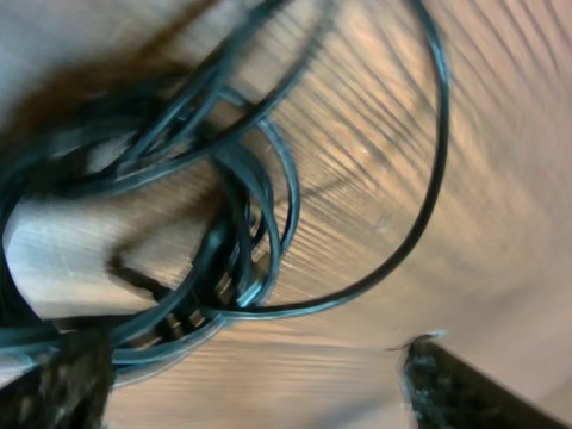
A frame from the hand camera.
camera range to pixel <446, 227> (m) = 0.253
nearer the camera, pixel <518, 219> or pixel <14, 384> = pixel <14, 384>
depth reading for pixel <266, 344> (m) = 0.268
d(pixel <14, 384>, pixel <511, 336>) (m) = 0.502
